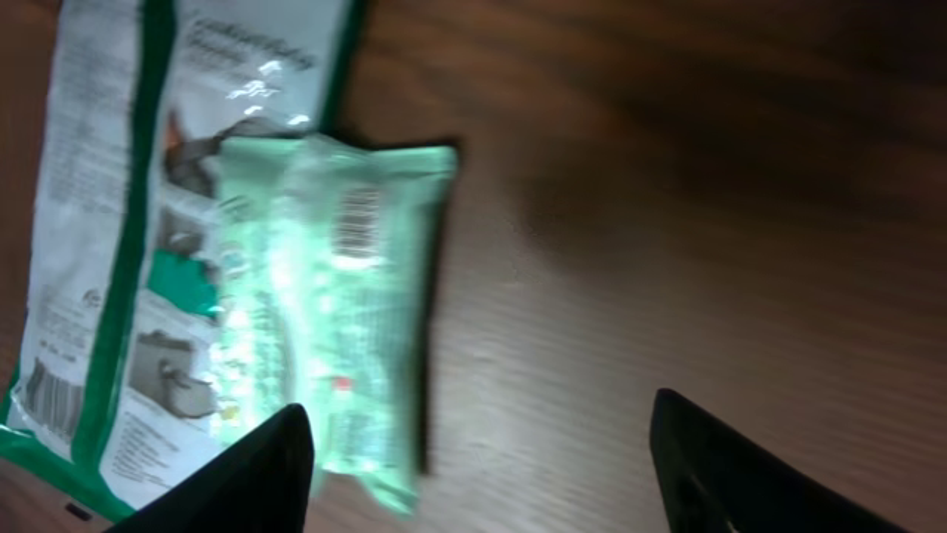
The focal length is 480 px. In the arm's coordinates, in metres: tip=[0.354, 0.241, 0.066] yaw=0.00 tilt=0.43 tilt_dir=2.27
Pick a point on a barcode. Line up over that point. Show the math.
Barcode: pixel (51, 394)
Where the gripper would land: (533, 343)
Offset right in the picture ≈ -0.228 m
Offset up in the picture ≈ -0.041 m
Picture right, in the arm's axes = (cos(yaw), sin(yaw)) = (cos(0.00), sin(0.00)) = (1.000, 0.000)
Picture up, in the arm's axes = (-sin(yaw), cos(yaw)) = (0.000, 1.000)
Move = offset right × picture right + offset up × picture up = -0.228 × (1.000, 0.000) + (-0.041) × (0.000, 1.000) = (-0.228, -0.041) m
New position = tip + move = (0.354, 0.241) + (-0.228, -0.041) = (0.126, 0.200) m
Length of the move = √((-0.228)² + (-0.041)²) = 0.232 m
Lined up before the move (within 0.02 m)? 0.232 ≥ 0.02, so no
